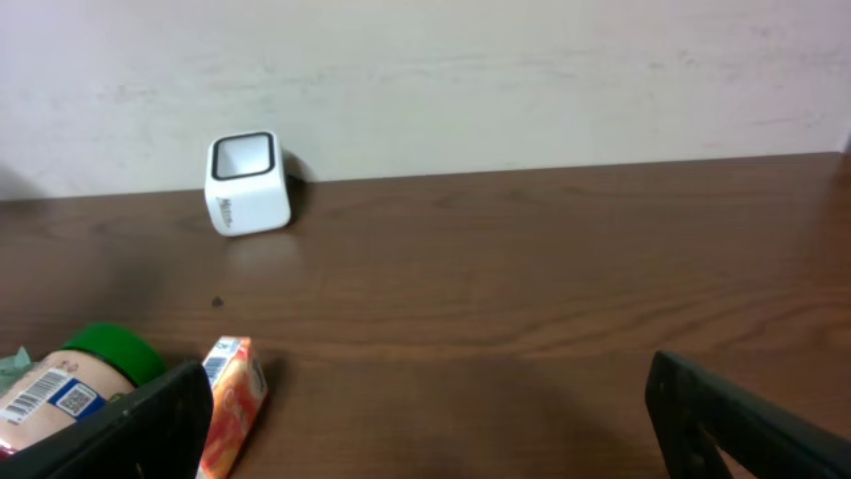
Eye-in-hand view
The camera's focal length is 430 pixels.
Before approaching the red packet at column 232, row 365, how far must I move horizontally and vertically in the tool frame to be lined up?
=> left 114 millimetres / down 104 millimetres
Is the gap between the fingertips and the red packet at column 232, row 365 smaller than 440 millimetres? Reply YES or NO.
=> YES
